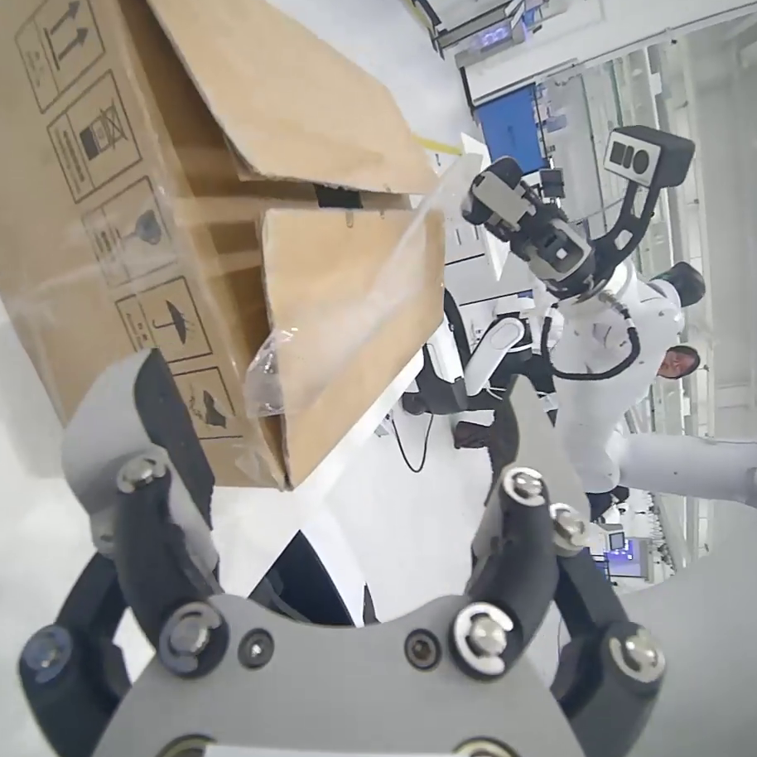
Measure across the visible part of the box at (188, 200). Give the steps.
True span ≈ 26.8 cm
Edge pixels: (49, 393), (311, 32)
Span in pixels = √((311 - 49)² + (393 - 32)²) = 446 px
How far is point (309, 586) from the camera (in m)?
0.86
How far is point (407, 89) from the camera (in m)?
3.13
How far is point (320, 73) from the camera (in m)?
0.23
